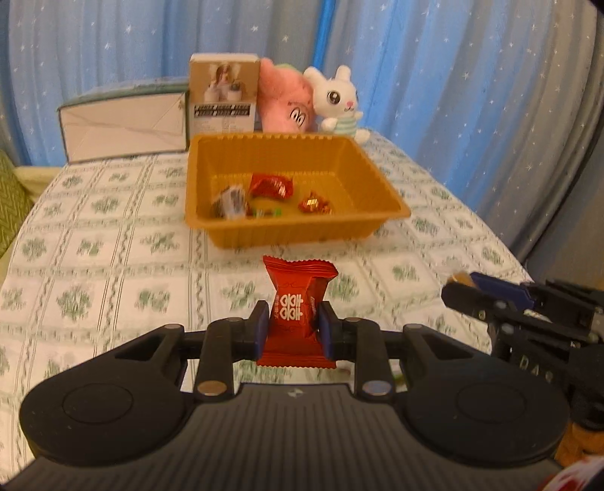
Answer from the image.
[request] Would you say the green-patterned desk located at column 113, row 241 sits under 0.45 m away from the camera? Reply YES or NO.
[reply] YES
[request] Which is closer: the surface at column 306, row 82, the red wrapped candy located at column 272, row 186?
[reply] the red wrapped candy located at column 272, row 186
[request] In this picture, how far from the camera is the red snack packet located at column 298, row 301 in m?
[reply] 0.139 m
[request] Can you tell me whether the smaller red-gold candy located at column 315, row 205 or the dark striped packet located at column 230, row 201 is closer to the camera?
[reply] the dark striped packet
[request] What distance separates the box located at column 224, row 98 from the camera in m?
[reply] 0.480 m
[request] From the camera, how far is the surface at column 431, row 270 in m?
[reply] 0.355 m
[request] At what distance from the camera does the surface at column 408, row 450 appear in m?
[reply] 0.039 m
